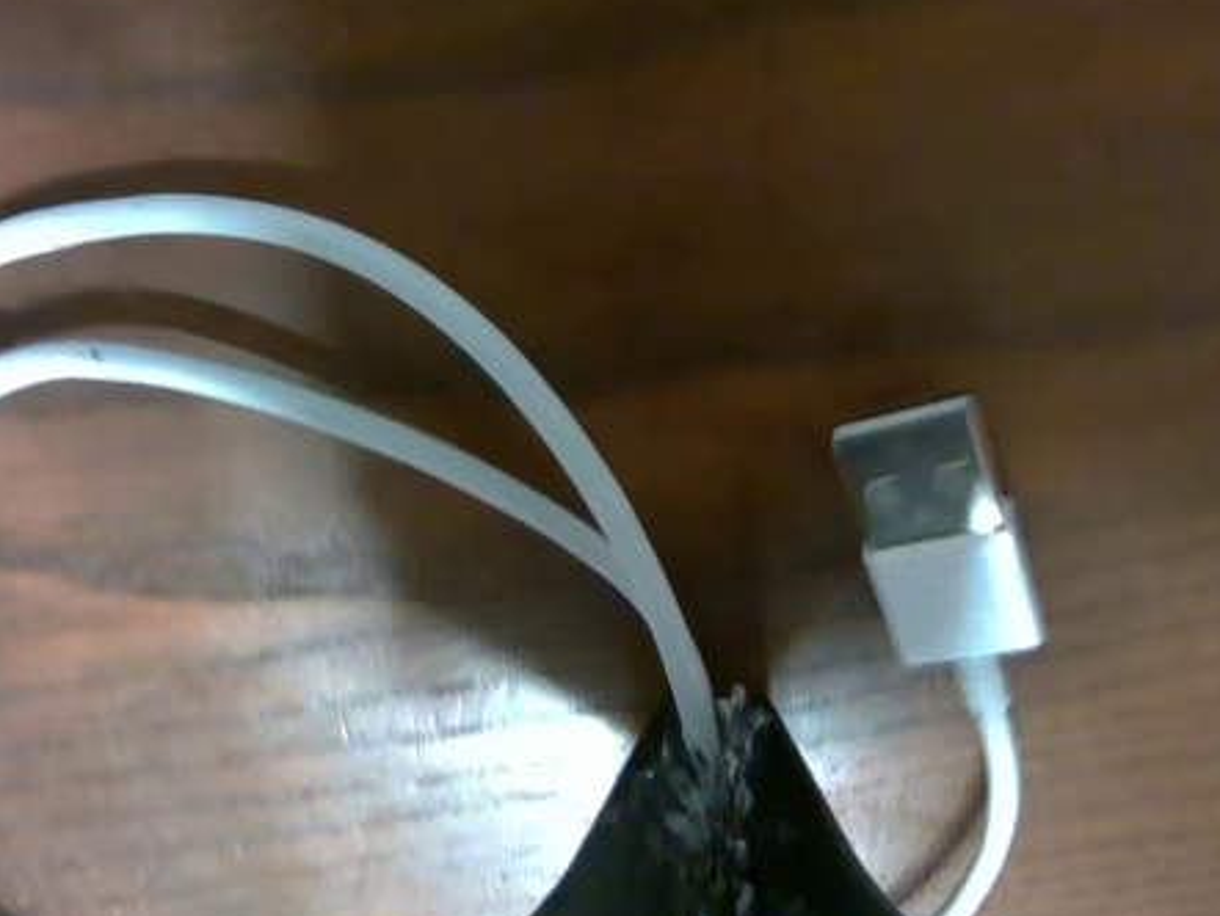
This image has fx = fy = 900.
Let's figure out how wide the plug located at (942, 553) is. Give it in mm. Tell me briefly.
I'd say 15 millimetres.
Depth estimate for the plug located at (942, 553), please. Give it in mm. Tell me briefly.
Approximately 88 millimetres.
